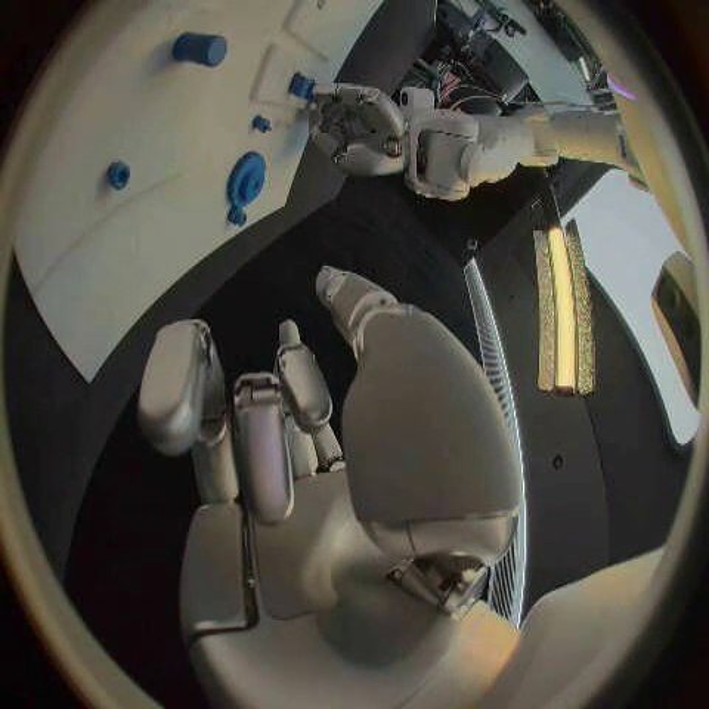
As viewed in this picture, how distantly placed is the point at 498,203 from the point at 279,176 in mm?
2882

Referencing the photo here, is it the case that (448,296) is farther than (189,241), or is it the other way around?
(448,296)

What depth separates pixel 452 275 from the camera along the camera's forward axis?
83.42 inches

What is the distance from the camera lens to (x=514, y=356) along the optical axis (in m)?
1.37

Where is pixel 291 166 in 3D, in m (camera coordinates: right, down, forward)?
(-0.101, -0.267, 0.284)

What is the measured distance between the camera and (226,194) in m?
0.19

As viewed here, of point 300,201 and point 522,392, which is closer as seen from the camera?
point 300,201

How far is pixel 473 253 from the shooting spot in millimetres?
2366

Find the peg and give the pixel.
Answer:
(302, 87)

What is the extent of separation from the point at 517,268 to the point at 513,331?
0.66 metres

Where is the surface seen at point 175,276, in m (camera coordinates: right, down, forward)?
(-0.207, -0.074, 0.177)

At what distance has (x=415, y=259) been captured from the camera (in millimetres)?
1713

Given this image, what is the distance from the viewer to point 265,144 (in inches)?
7.37

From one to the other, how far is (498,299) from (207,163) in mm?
2394

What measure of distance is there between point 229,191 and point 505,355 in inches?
78.53

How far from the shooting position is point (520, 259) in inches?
62.70

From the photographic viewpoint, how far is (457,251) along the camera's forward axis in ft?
8.05

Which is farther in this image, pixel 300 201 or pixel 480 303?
pixel 480 303
